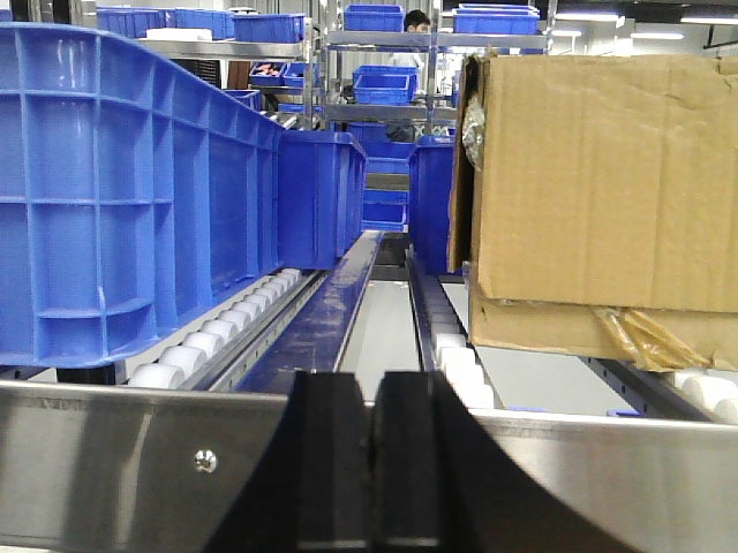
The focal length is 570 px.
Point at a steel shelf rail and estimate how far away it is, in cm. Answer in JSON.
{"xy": [138, 461], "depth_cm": 23.6}
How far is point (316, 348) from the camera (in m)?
0.356
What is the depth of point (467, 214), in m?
0.437
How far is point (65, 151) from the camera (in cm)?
27.2
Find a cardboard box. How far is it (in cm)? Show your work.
Position in the image: (599, 195)
Edge pixels: (592, 57), (592, 356)
Size in pixels = 356 − 57 = 299 px
Real size ≈ 19.2 cm
Distance = focal length × real size / size in pixels = 570 × 19.2 / 299 = 36.6 cm
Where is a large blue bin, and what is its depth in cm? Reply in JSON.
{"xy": [127, 195], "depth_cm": 29.8}
